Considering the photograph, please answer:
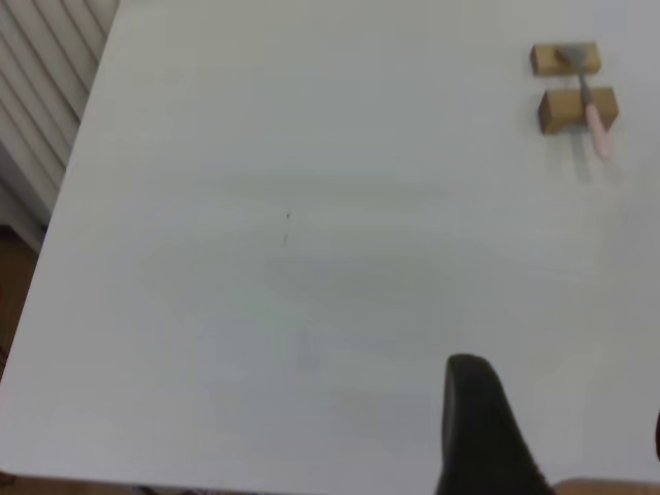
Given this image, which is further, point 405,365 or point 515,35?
point 515,35

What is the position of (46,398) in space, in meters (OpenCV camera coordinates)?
(-0.228, 0.113, 0.501)

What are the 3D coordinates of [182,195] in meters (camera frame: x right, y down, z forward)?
(-0.143, -0.055, 0.584)

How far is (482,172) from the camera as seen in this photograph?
579mm

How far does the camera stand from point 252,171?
0.593m

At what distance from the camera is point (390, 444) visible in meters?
0.472

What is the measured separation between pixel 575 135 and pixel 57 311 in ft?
1.599

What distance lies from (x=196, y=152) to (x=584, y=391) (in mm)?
400

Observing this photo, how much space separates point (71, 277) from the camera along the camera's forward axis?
549mm

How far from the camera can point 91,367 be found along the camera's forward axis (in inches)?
20.10

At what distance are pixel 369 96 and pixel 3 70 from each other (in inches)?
15.20

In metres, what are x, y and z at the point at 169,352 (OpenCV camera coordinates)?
(-0.135, 0.079, 0.513)

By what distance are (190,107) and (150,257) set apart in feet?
0.554

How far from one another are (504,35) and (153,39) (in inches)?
14.53

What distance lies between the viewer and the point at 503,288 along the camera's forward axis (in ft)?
1.723

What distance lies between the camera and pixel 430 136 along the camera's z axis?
60.1cm

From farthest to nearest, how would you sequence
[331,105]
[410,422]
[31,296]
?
[331,105] → [31,296] → [410,422]

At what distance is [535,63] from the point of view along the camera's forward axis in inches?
24.70

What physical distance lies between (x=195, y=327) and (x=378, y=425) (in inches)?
6.68

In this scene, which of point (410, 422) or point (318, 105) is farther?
point (318, 105)

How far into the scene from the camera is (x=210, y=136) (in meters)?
0.614

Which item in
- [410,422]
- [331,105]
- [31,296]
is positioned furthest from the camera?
[331,105]

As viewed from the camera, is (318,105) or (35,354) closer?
(35,354)
